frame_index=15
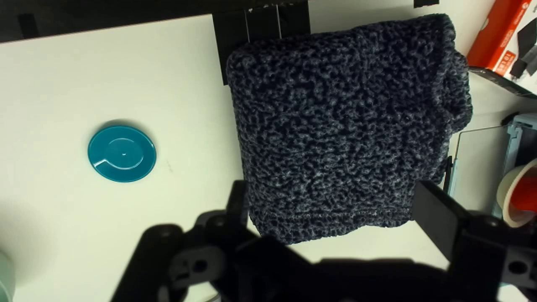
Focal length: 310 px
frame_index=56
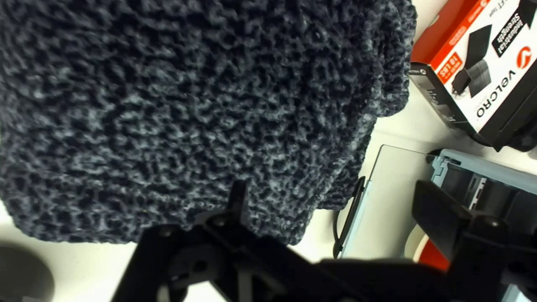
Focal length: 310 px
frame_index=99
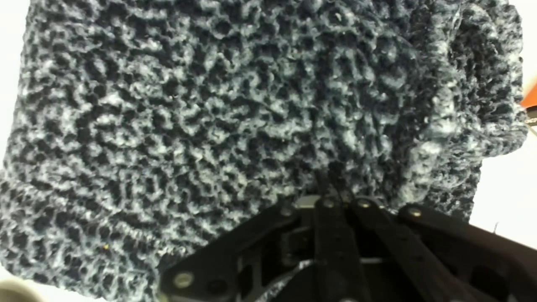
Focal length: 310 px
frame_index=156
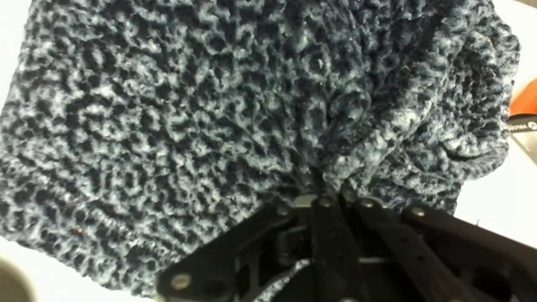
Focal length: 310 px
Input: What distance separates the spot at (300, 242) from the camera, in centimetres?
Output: 12.3
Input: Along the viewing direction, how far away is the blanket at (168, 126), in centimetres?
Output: 16.1
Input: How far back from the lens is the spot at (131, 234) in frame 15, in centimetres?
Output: 54.6
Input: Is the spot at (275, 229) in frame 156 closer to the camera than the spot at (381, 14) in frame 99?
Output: Yep
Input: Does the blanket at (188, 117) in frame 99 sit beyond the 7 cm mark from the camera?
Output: Yep
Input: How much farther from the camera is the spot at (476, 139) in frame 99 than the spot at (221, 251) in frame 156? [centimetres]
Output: 9.3
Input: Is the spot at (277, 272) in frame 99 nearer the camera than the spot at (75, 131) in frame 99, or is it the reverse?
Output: spot at (277, 272) in frame 99
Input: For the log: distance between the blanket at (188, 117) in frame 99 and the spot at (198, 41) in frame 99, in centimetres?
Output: 4.3
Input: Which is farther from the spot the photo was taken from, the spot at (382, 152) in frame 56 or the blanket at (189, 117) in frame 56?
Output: spot at (382, 152) in frame 56
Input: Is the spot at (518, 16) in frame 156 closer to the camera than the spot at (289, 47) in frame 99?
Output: Nope
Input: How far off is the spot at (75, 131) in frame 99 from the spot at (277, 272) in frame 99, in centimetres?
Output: 13.9
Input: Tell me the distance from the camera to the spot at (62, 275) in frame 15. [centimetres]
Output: 53.9
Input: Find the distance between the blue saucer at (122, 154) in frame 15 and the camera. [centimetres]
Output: 49.0
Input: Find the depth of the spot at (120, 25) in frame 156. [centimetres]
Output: 15.9
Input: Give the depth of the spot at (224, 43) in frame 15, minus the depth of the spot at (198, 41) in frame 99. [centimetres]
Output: 30.2
